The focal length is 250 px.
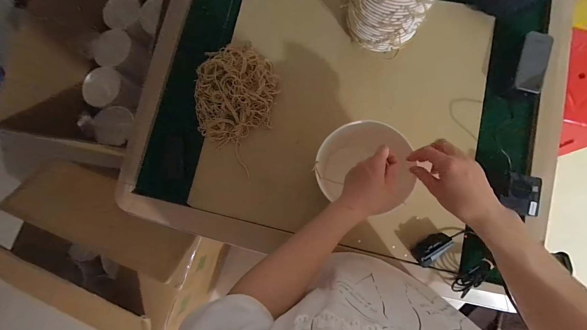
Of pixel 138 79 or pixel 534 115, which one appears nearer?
pixel 534 115

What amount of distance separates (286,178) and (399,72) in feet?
1.18

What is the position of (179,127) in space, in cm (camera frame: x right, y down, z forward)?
(-28.9, -9.5, 63.4)

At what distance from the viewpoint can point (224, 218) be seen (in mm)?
550

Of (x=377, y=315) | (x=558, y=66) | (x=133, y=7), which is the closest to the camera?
(x=377, y=315)

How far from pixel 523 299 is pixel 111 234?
4.138 ft

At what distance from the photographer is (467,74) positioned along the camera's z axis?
0.55 meters

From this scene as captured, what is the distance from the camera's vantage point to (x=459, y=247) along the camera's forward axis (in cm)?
51.6

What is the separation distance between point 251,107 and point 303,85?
0.419 feet

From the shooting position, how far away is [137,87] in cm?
105.1

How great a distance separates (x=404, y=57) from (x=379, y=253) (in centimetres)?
44.0

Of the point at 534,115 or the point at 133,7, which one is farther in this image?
the point at 133,7

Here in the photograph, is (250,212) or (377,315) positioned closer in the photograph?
(377,315)

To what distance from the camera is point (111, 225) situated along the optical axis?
1.04m

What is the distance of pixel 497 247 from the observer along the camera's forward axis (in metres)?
0.30

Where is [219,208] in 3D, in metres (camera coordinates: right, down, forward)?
(-0.166, 0.096, 0.557)

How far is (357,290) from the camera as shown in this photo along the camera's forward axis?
31.4cm

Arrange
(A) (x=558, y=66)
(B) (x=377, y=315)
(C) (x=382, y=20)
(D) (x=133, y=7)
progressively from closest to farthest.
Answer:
(B) (x=377, y=315), (C) (x=382, y=20), (A) (x=558, y=66), (D) (x=133, y=7)

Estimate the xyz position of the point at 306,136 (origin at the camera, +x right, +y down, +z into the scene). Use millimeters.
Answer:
(30, -67, 579)

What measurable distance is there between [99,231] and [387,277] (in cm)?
109.2

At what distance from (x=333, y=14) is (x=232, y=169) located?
17.25 inches

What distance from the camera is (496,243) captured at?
0.30 meters

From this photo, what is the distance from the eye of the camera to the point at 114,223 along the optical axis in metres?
1.06
